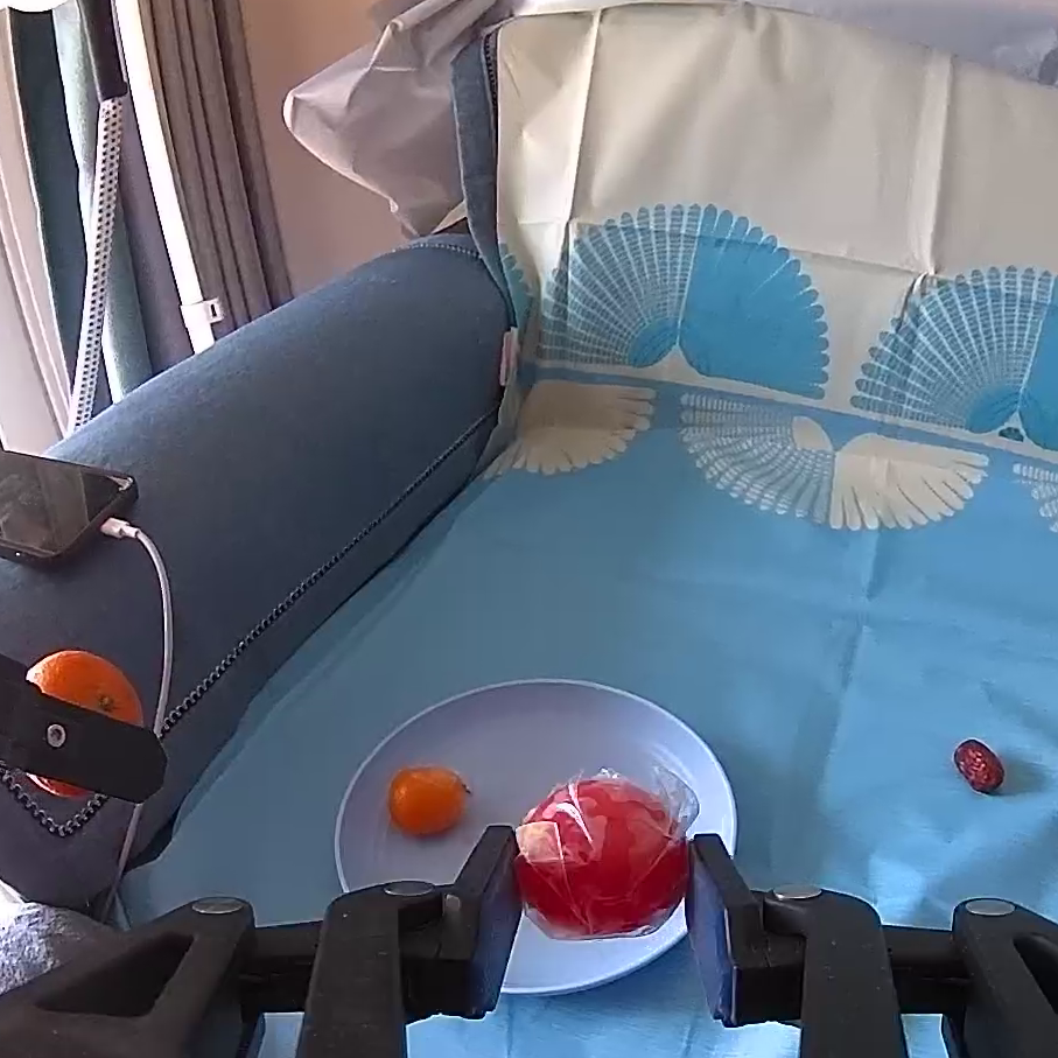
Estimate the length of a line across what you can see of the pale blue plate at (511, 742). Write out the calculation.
Actual size ≈ 18.6 cm
Opposite edges: (343, 799), (713, 754)
Size in the image = √((713 − 343)² + (799 − 754)²) = 373 px
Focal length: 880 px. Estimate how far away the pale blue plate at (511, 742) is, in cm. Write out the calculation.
Distance from the camera = focal length × actual size / size in the image = 880 × 18.6 / 373 = 43.9 cm
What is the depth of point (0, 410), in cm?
94.7
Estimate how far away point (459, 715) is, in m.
0.463
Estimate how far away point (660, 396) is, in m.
0.736
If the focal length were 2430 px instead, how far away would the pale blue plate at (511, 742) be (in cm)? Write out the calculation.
Distance from the camera = focal length × actual size / size in the image = 2430 × 18.6 / 373 = 121.2 cm
